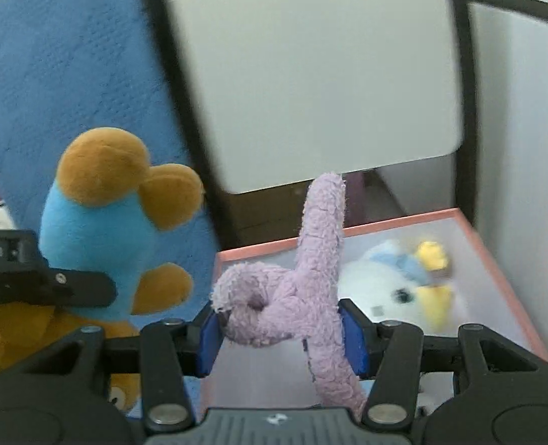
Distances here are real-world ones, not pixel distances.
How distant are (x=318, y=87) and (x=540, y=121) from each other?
27.6 centimetres

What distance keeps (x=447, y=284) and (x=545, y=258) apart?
14.4 centimetres

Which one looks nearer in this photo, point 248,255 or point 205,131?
point 205,131

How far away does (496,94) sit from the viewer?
43.3 centimetres

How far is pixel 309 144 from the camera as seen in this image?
0.389 metres

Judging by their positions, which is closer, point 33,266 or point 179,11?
point 33,266

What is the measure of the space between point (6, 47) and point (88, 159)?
1.280 feet

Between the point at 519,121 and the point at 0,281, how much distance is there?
0.533 meters

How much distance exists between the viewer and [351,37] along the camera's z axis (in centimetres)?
32.6

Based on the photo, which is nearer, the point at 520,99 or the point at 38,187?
the point at 520,99

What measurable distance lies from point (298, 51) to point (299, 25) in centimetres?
2.7

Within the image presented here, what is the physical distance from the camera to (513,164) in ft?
1.454

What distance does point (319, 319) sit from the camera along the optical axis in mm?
120

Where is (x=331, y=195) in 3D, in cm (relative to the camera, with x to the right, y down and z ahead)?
(2.3, -1.1, 14.9)

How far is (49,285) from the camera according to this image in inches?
4.61

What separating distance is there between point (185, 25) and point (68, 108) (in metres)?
0.186

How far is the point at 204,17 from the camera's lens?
317mm

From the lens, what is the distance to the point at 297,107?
367mm

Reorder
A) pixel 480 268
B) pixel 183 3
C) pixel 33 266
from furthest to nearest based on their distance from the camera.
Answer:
pixel 480 268 > pixel 183 3 > pixel 33 266

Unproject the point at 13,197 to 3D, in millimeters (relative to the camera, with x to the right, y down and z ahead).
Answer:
(-388, -36, 456)

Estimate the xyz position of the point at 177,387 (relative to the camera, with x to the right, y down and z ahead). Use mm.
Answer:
(-19, 32, 66)

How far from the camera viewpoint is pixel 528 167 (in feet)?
1.322

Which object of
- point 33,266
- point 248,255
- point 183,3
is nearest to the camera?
point 33,266
